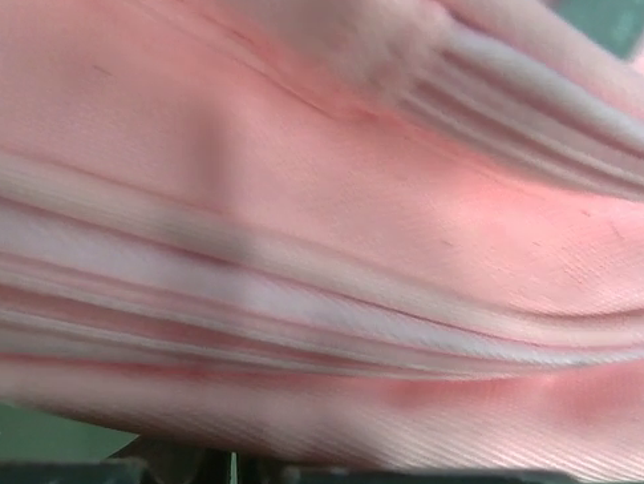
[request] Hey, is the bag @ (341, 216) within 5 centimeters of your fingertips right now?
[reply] Nope
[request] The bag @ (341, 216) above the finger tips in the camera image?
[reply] Yep
